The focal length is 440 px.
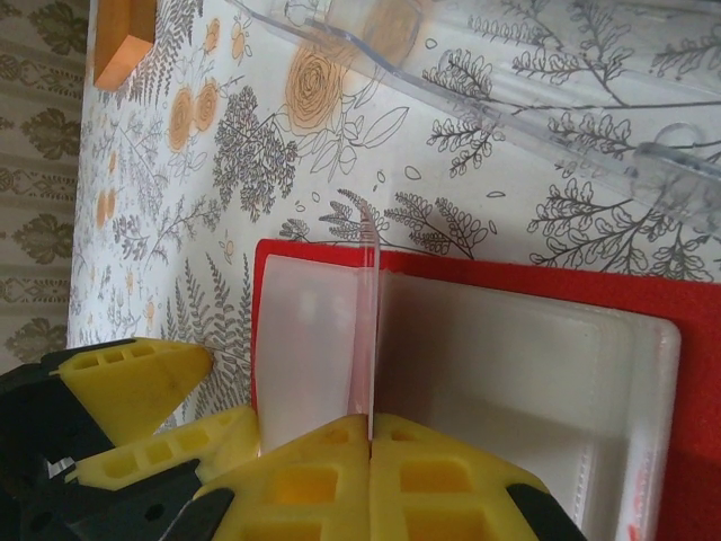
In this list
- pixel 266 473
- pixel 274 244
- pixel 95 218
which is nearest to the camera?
pixel 266 473

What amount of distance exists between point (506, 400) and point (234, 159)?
0.572 feet

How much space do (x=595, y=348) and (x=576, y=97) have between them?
0.05 meters

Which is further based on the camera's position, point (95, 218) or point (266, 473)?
point (95, 218)

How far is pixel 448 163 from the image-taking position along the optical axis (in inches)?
4.71

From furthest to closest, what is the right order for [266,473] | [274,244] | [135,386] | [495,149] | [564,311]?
[135,386], [274,244], [495,149], [564,311], [266,473]

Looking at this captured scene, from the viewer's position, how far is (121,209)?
1.236 ft

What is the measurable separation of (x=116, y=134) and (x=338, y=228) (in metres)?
0.35

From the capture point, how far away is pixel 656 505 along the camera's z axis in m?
0.07

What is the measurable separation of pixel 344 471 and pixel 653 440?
5.3cm

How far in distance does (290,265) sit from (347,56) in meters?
0.08

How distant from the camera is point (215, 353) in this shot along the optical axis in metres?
0.22

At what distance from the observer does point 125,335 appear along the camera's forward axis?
0.35 metres

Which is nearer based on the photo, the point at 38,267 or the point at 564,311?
the point at 564,311

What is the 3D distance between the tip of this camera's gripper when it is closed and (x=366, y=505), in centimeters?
3.4

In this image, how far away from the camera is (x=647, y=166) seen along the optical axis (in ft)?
0.28

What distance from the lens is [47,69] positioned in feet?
1.89

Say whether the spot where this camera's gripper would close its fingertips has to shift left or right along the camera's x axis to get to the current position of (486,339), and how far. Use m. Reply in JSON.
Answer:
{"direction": "right", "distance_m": 0.027}

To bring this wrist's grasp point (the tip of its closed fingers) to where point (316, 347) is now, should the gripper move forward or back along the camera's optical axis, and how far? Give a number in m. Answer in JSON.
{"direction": "forward", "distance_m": 0.056}

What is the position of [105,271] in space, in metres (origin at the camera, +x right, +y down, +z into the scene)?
(-0.242, 0.001, 0.409)

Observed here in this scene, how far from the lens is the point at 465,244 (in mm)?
115

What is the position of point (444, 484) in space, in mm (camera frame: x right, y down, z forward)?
(13, 35, 72)

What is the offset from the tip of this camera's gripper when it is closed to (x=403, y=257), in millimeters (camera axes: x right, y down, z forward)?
(10, -39, 34)

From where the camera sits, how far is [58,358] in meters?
0.20

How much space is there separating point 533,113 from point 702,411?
2.72 inches

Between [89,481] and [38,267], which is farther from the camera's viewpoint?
[38,267]

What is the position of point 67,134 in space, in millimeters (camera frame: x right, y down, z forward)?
(-405, -185, 594)
